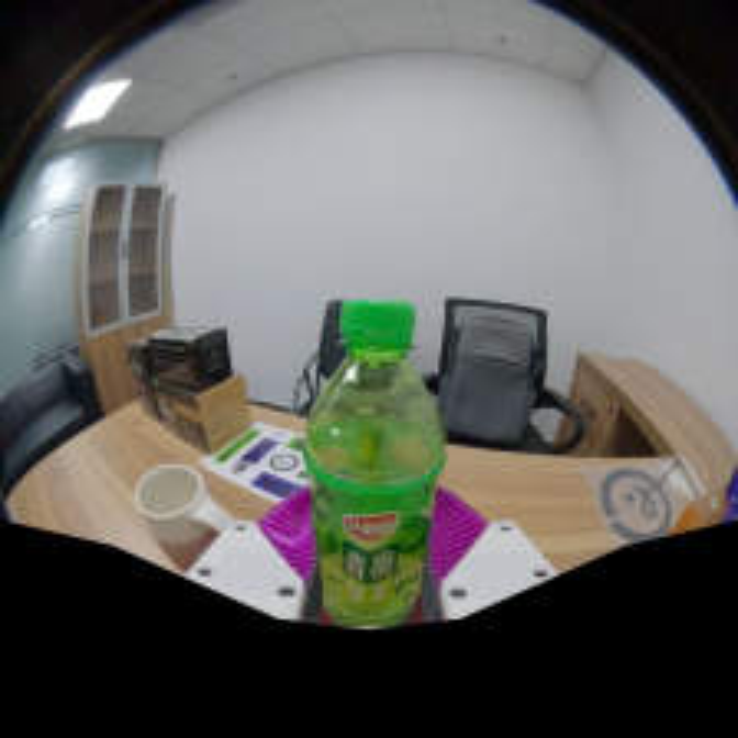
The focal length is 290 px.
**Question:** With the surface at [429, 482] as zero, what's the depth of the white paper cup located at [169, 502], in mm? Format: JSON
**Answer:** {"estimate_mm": 109}

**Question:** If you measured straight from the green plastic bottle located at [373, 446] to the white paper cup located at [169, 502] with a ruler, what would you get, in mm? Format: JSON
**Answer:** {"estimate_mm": 250}

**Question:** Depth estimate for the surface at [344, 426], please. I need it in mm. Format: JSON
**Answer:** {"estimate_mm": 88}

